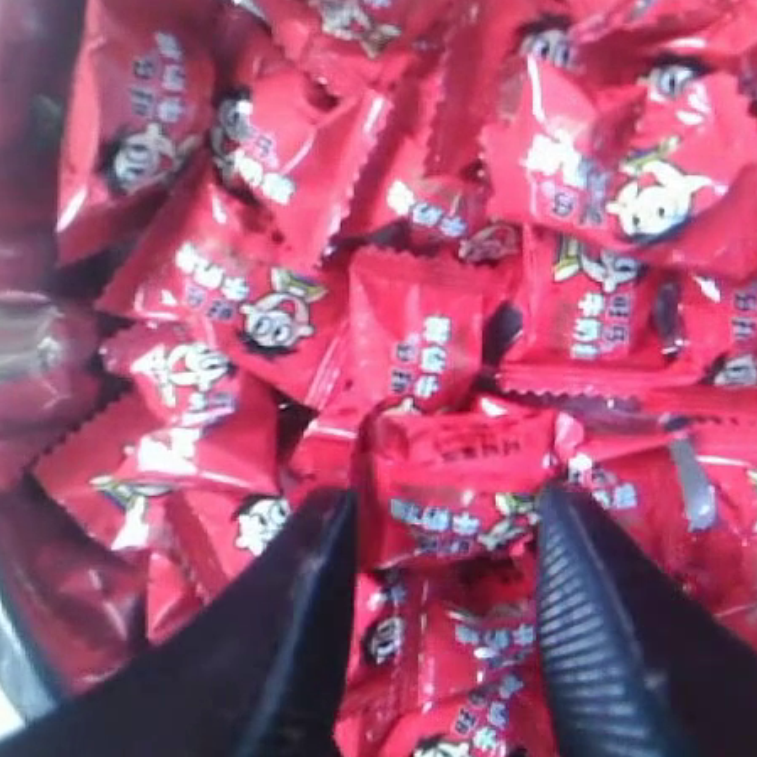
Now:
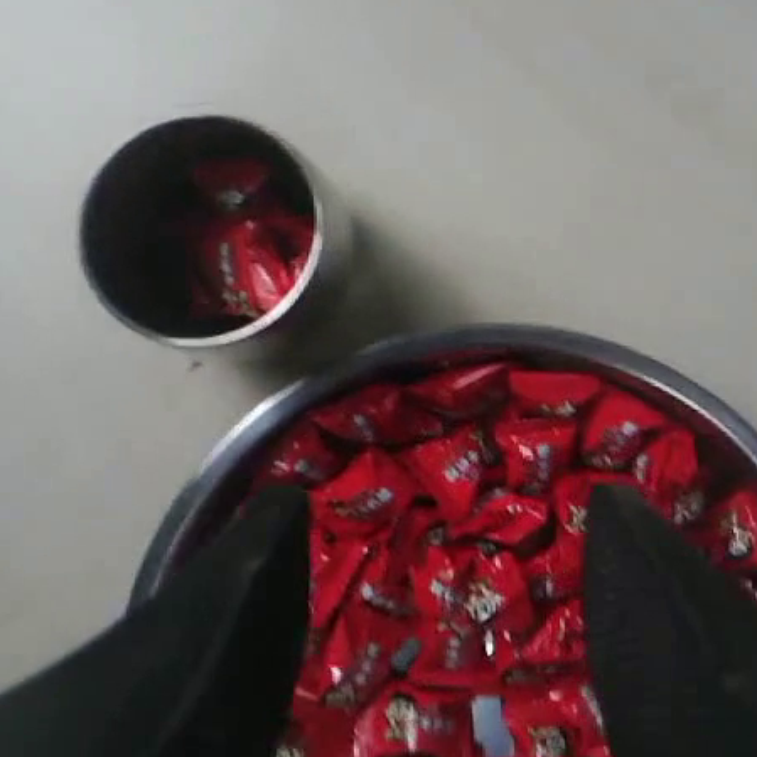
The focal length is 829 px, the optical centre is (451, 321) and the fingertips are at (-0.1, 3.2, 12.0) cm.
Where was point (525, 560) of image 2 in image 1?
out of view
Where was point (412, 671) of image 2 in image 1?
[510, 363]
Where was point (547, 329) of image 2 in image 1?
out of view
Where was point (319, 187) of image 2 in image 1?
out of view
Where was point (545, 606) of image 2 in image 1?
out of view
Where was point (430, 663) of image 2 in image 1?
[547, 347]
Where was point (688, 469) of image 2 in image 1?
out of view
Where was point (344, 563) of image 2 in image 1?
[347, 143]
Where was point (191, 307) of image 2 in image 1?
out of view
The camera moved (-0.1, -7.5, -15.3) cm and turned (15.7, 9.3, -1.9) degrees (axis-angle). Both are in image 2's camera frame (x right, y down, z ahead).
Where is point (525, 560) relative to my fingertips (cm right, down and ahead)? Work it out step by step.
In image 1: out of view, so can't triangulate
Estimated depth ≈ 27.8 cm
Right of the camera = (x - centre x) × depth / focal length = (525 - 451) × 27.8 / 829 = 2.5 cm
Down from the camera = (y - centre y) × depth / focal length = (560 - 321) × 27.8 / 829 = 8.0 cm
Offset = (right, down, depth) - fingertips = (2.5, 8.0, 27.8) - (-0.1, 3.2, 12.0) = (2.6, 4.8, 15.8) cm
Between the fingers? no
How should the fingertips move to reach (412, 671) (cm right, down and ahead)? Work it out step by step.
In image 1: (510, 363)
Lens distortion: small
With the camera's turn undone = (510, 363) rotated by (-15.7, -9.3, 1.9) degrees = (368, 601)
Disparity in y = 601 - 671 = -70 px
Pixels from centre = 601 - 321 = 280 px
Depth = (focal length × move down - pixels from centre × move ahead) / disparity = (829 × (-7.5) - 280 × (-15.3)) / (-70) = (-6217.5 - (-4284)) / (-70) = -1933.5 / (-70) = 27.6 cm
Right of the camera = (x - centre x) × depth / focal length = (412 - 451) × 27.6 / 829 = -1.3 cm
Down from the camera = (y - centre y) × depth / focal length = (671 - 321) × 27.6 / 829 = 11.7 cm
Offset = (right, down, depth) - fingertips = (-1.3, 11.7, 27.6) - (-0.1, 3.2, 12.0) = (-1.2, 8.5, 15.6) cm
Between the fingers? no
